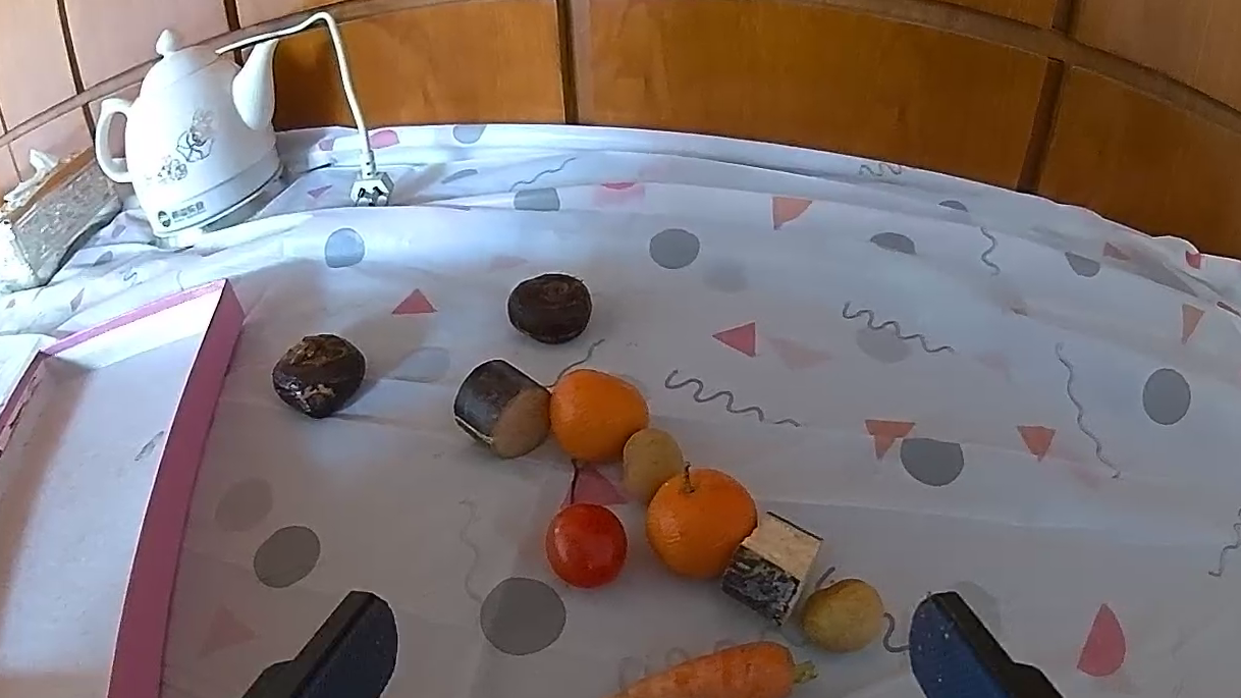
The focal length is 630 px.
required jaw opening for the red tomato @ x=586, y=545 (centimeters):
3
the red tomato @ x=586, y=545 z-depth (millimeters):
211
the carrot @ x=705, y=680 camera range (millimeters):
181
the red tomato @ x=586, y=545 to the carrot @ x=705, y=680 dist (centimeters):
6
